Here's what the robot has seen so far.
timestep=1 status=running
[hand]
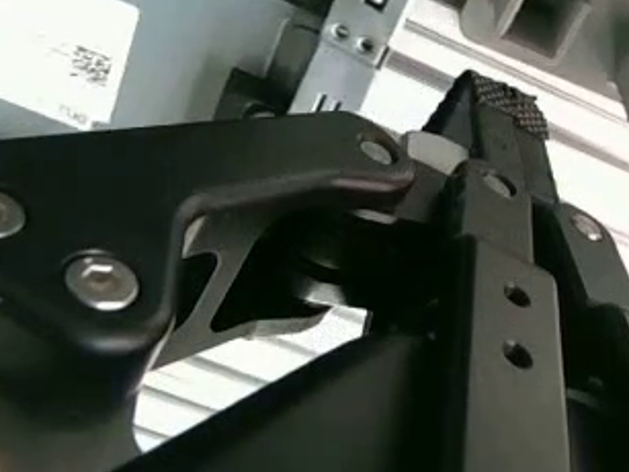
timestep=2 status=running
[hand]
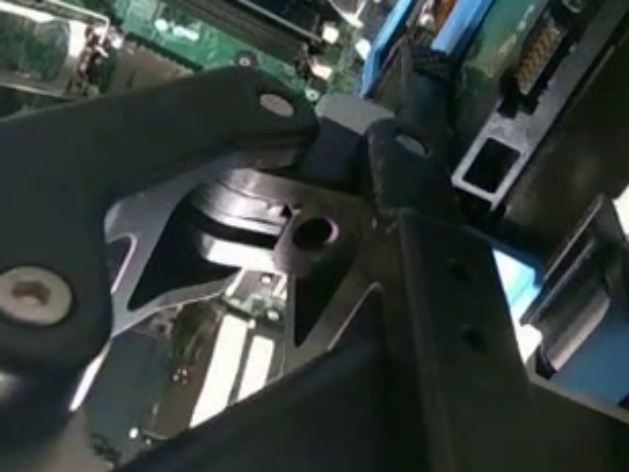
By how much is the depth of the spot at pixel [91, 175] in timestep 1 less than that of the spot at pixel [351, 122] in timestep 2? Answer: 0.039 meters.
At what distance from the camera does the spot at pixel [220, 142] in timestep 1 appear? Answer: Approx. 0.100 meters.
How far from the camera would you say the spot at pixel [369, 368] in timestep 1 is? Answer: Approx. 0.084 meters.
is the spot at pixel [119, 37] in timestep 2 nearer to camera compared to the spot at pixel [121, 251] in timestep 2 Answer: No.
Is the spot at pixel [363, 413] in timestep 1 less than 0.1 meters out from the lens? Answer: Yes.
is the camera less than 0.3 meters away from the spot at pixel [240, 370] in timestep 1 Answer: No.
